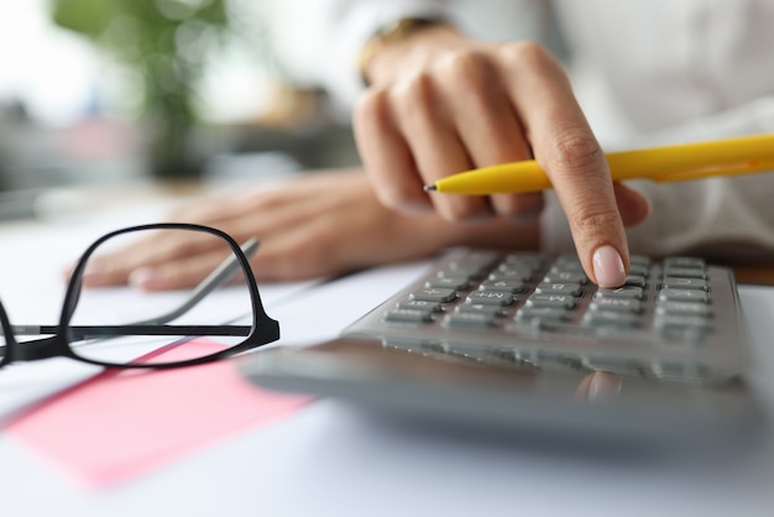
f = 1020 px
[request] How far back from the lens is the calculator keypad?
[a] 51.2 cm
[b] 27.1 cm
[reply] [b]
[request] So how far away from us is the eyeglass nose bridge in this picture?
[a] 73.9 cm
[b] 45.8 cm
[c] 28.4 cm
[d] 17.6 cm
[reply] [c]
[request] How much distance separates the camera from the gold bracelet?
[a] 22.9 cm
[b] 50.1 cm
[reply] [b]
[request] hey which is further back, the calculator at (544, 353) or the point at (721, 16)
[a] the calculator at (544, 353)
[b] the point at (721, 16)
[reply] [b]
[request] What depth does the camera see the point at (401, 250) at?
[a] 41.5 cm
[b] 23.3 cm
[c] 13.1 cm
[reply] [a]
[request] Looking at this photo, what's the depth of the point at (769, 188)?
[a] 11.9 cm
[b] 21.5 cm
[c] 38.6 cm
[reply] [c]
